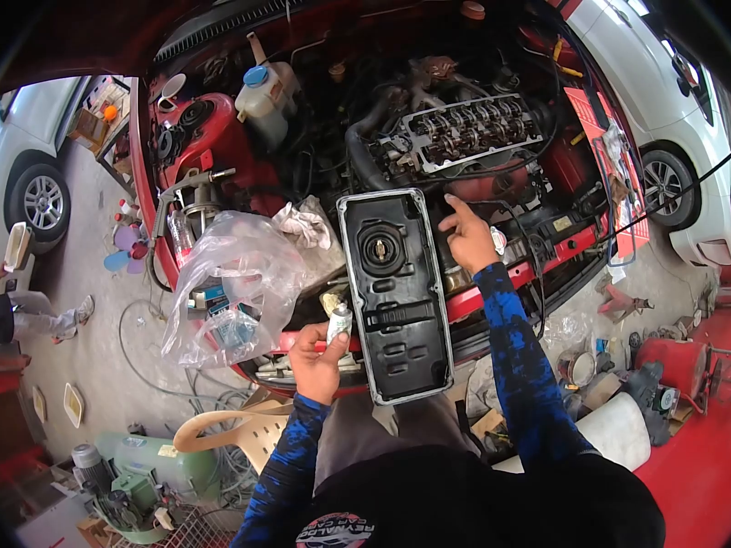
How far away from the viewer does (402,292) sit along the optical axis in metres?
0.539

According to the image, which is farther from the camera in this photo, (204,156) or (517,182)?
(517,182)

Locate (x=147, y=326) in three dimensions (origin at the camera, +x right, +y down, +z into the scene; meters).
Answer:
(-1.254, 0.276, 1.237)

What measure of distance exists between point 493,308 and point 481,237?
11.0 cm

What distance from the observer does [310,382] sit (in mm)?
370

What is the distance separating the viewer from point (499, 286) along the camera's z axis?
1.271 ft

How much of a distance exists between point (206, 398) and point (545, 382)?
4.879ft

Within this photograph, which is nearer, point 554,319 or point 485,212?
point 485,212

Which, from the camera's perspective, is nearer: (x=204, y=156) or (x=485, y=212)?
(x=204, y=156)

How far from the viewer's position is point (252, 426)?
2.821 feet

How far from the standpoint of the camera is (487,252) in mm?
400

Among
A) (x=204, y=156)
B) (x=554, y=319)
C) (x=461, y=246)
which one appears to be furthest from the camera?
(x=554, y=319)

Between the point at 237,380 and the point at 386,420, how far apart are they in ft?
2.496

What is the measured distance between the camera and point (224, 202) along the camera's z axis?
0.569 m

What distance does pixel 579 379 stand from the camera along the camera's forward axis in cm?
113.9

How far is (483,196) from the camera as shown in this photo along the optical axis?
70.6 cm

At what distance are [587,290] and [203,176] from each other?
188.2 centimetres

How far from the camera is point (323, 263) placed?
530mm

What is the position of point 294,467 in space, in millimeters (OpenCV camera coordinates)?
(-103, 272, 320)

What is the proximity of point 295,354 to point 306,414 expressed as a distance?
0.089 metres

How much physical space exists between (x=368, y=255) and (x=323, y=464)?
18.28 inches

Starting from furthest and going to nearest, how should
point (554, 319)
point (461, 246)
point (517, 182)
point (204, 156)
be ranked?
point (554, 319)
point (517, 182)
point (204, 156)
point (461, 246)

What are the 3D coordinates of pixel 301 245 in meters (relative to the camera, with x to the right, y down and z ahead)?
(-0.121, -0.056, 0.526)
